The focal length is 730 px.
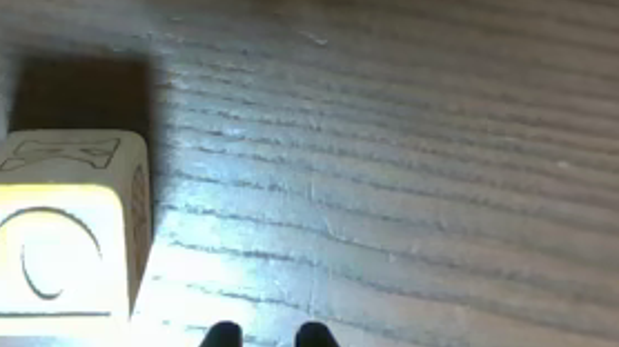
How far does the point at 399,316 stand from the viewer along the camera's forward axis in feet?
0.56

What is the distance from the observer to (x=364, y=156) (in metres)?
0.16

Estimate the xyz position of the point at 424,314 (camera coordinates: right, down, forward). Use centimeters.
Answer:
(2.6, 3.2, 17.1)

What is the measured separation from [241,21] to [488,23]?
0.05m

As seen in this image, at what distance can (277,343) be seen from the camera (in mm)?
171

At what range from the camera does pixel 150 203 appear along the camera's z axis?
15.4 cm

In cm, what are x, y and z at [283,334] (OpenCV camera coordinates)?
(-0.6, 3.7, 17.0)

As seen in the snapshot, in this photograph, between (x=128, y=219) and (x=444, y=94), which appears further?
(x=444, y=94)

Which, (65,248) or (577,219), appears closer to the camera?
(65,248)

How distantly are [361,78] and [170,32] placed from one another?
40mm

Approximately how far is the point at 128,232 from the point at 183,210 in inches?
1.08

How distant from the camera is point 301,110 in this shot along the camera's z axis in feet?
0.49

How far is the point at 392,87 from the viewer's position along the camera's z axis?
5.93 inches

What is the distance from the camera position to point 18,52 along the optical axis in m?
0.14

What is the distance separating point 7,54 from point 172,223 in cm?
5.0

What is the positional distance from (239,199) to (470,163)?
5.0cm

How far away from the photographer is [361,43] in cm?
14.7

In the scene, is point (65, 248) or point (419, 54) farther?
point (419, 54)

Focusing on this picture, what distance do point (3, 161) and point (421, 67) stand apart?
0.275 ft

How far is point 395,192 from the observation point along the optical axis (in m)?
0.16

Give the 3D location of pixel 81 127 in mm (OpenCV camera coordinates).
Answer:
(-48, -10, 149)
